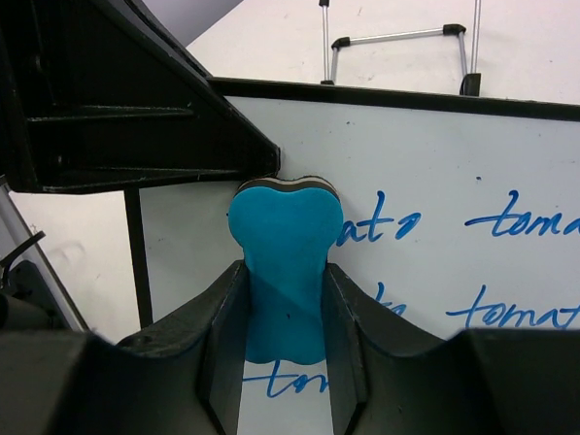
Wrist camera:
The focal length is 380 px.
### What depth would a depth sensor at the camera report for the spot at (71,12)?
The spot at (71,12) is at a depth of 107mm.

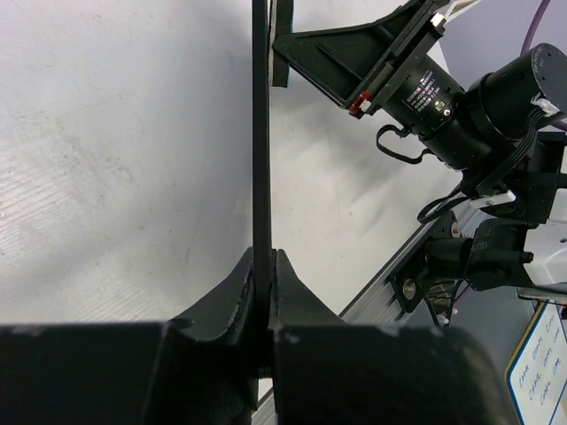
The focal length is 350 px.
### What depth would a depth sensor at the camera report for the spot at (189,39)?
The spot at (189,39) is at a depth of 331mm.

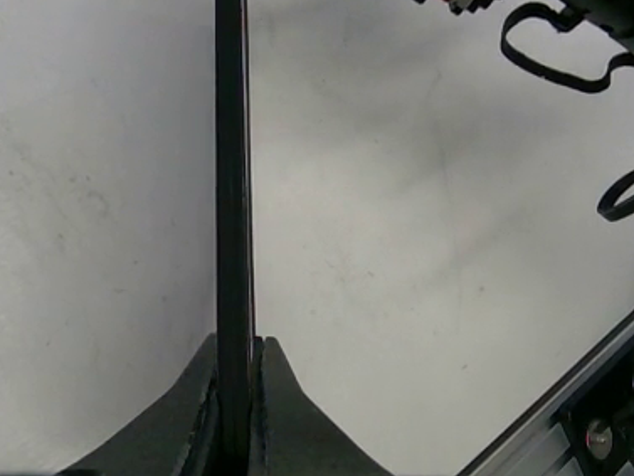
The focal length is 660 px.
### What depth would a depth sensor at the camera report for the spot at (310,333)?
The spot at (310,333) is at a depth of 392mm.

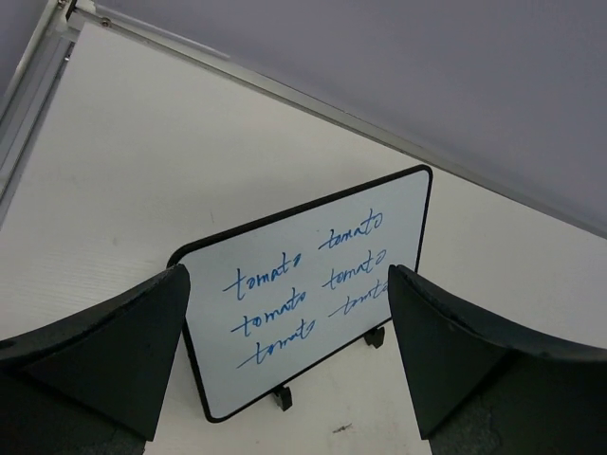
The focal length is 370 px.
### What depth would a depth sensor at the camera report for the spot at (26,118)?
The spot at (26,118) is at a depth of 383mm.

